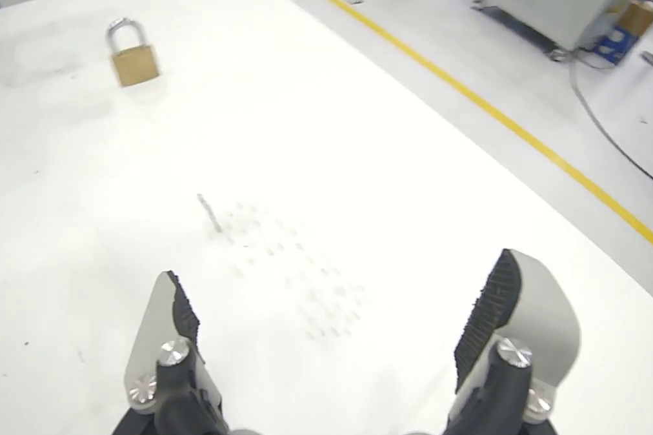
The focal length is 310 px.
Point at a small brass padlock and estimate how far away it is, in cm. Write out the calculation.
Pixel: (136, 66)
Edges: (111, 56), (148, 45)
Size in pixels = √((148 − 111)² + (56 − 45)²) = 39 px
Actual size ≈ 4.0 cm
Depth = focal length × actual size / size in pixels = 310 × 4.0 / 39 = 31.8 cm
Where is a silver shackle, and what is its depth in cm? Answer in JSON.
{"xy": [116, 26], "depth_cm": 28.8}
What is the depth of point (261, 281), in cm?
23.2
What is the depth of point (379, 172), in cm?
30.8
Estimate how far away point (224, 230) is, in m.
0.250
